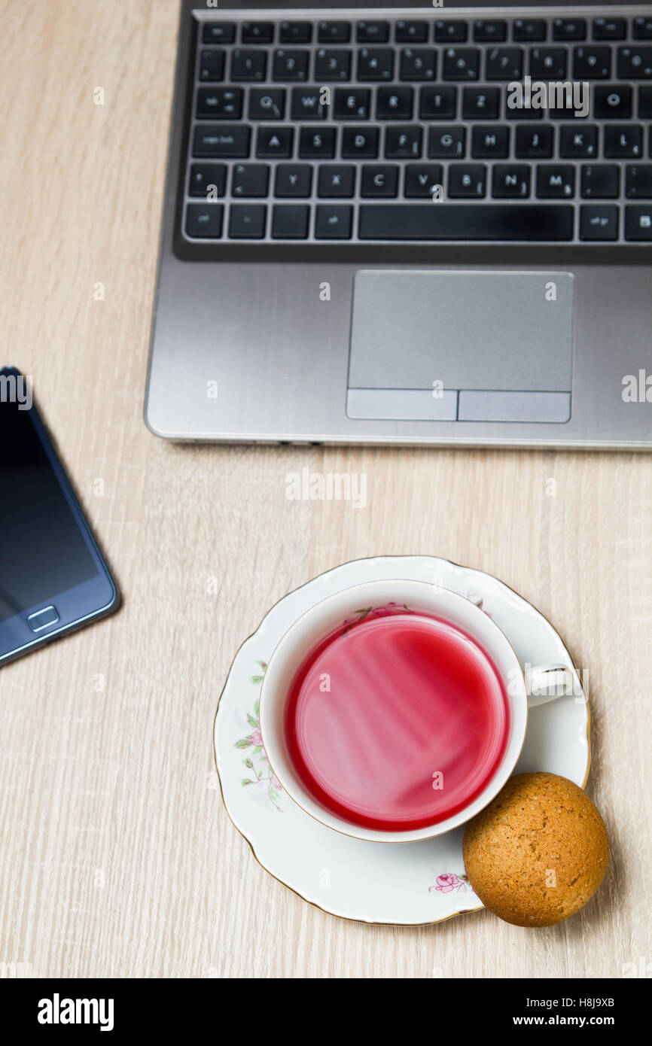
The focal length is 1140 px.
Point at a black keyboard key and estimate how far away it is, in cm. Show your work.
Pixel: (466, 222)
Edge pixels: (361, 222), (573, 222)
Size in the image = 573 − 361 = 212 px
True size ≈ 9.6 cm
Distance = focal length × true size / size in the image = 1140 × 9.6 / 212 = 51.6 cm
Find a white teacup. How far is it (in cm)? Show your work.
Pixel: (423, 605)
Edge pixels: (260, 708), (571, 670)
Size in the image = √((571 − 260)² + (708 − 670)²) = 313 px
True size ≈ 12.2 cm
Distance = focal length × true size / size in the image = 1140 × 12.2 / 313 = 44.4 cm
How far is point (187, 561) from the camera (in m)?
0.51
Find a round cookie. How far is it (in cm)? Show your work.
Pixel: (536, 850)
Edge pixels: (509, 922), (564, 777)
Size in the image = √((564 − 509)² + (922 − 777)²) = 155 px
True size ≈ 5.8 cm
Distance = focal length × true size / size in the image = 1140 × 5.8 / 155 = 42.7 cm
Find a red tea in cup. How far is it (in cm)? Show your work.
Pixel: (396, 721)
Edge pixels: (297, 773), (496, 670)
Size in the image = √((496 − 297)² + (773 − 670)²) = 224 px
True size ≈ 8.8 cm
Distance = focal length × true size / size in the image = 1140 × 8.8 / 224 = 44.8 cm
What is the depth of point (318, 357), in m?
0.51
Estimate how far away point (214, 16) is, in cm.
54.6
